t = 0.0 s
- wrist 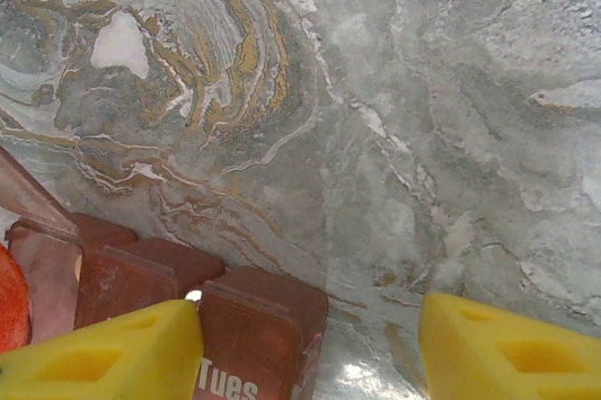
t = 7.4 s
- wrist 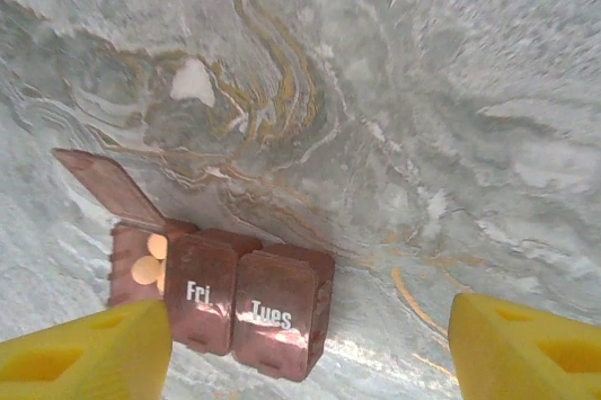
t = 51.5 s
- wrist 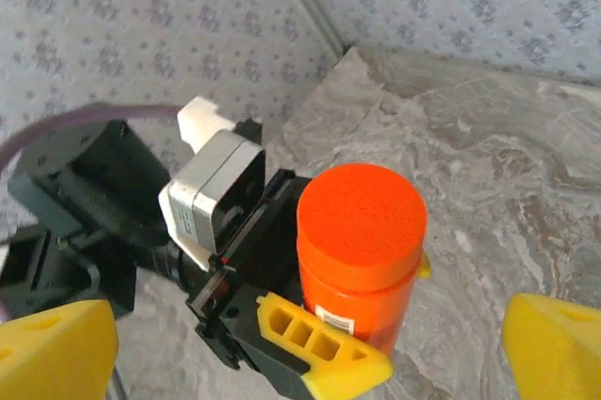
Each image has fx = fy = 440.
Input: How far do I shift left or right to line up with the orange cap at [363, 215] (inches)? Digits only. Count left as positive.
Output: -0.8
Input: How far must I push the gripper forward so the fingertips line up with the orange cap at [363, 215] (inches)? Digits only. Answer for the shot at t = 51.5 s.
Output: 2.7
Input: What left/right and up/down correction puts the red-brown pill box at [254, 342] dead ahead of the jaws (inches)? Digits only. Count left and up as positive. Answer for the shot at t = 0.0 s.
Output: [0.5, -0.2]
